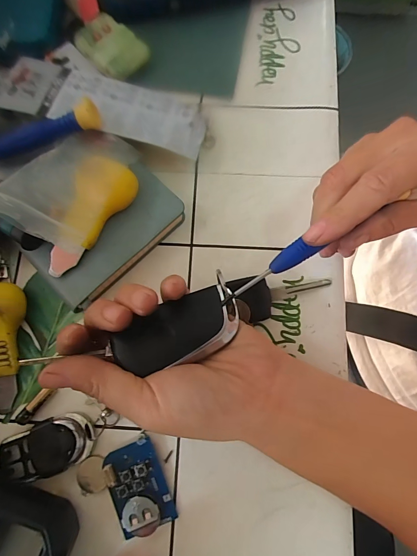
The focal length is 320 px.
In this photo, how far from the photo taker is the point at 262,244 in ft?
0.731

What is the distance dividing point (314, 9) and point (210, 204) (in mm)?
191

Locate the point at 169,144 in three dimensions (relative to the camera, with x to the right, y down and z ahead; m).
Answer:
(-0.027, -0.091, 0.220)

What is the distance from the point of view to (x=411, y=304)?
0.289 metres

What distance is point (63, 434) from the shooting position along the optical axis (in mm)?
190

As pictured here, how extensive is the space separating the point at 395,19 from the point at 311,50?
131.1 cm

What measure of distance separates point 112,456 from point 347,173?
0.210 metres

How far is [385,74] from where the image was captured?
4.171ft

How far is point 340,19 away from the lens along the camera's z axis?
45.02 inches

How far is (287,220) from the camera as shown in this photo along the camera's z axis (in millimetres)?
224

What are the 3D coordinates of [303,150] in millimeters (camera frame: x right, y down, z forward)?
(70, -95, 238)

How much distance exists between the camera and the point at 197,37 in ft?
0.881

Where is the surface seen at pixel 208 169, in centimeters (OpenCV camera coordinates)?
(0.0, -8.0, 23.7)

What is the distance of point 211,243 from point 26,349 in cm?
14.1

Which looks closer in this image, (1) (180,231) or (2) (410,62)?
(1) (180,231)

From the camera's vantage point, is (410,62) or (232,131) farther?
(410,62)

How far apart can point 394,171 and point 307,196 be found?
0.076m

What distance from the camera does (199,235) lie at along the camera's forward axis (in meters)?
0.226

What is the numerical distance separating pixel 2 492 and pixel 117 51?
29.5 cm

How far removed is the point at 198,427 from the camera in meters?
0.146

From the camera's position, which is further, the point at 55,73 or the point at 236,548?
the point at 55,73

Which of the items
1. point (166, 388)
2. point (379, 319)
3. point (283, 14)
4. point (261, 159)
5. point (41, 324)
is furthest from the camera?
point (379, 319)

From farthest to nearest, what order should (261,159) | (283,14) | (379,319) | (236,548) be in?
(379,319)
(283,14)
(261,159)
(236,548)
